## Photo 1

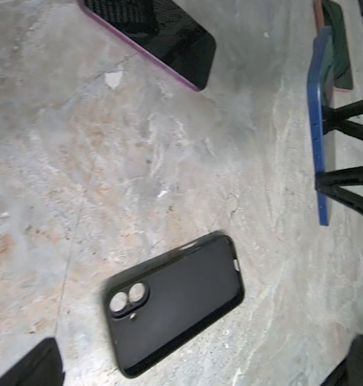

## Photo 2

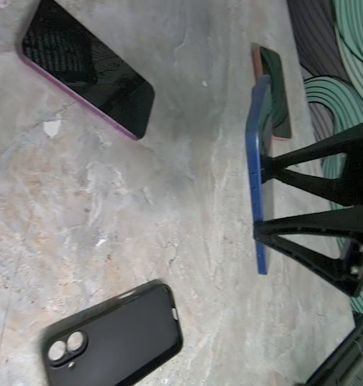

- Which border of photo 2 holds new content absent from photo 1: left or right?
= right
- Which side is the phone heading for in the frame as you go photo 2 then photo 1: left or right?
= right
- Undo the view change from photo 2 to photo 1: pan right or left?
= right
